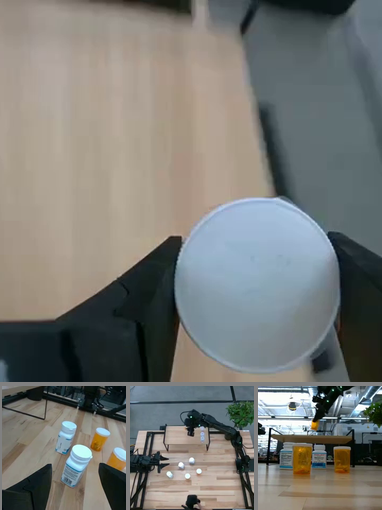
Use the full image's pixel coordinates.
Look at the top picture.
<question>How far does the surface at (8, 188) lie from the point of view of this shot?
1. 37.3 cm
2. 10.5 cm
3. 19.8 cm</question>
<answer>3.</answer>
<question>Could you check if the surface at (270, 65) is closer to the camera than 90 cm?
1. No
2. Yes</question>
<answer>1.</answer>
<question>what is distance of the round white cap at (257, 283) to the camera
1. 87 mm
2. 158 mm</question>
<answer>1.</answer>
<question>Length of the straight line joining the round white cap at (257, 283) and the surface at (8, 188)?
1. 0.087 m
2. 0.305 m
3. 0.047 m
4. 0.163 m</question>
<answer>4.</answer>
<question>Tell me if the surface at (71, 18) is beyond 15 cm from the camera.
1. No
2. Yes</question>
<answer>2.</answer>
